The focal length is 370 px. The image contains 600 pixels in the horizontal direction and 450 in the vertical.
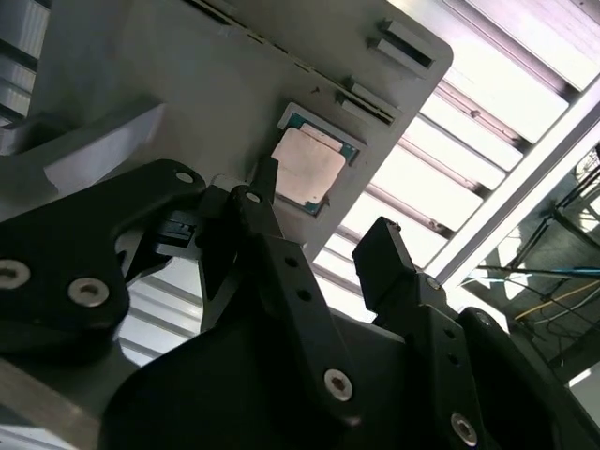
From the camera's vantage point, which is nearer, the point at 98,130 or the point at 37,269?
the point at 37,269

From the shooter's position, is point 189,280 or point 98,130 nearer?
point 98,130

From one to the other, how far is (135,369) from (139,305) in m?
0.278

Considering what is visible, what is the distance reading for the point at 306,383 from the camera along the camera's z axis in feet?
0.203

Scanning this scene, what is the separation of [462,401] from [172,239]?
82 millimetres

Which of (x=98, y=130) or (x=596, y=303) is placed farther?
(x=596, y=303)

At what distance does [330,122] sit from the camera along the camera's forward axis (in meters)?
0.234

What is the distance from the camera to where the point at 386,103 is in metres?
0.212

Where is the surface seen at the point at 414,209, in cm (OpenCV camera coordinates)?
(8.6, -0.9, 27.5)

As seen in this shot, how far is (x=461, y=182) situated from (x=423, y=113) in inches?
2.35

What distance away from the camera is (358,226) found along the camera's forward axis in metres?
0.281

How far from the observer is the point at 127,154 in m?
0.207

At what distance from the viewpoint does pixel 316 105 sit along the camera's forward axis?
23.3 centimetres

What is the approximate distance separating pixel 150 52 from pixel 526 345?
1458 mm

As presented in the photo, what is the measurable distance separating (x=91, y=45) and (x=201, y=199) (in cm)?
17.3

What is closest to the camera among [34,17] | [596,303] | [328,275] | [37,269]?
[37,269]

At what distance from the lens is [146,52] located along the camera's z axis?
22.0 centimetres

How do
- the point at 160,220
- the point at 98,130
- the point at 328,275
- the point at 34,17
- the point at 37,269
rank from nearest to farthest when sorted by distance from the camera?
1. the point at 37,269
2. the point at 160,220
3. the point at 98,130
4. the point at 34,17
5. the point at 328,275

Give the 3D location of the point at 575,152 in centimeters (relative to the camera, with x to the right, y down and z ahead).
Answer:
(19.0, -4.8, 25.2)

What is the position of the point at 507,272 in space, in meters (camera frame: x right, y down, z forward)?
(0.712, 0.171, 1.255)

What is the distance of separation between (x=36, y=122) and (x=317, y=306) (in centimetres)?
23.3

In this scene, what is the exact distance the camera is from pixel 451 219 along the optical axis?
27.8 cm

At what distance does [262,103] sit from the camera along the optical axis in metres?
0.233
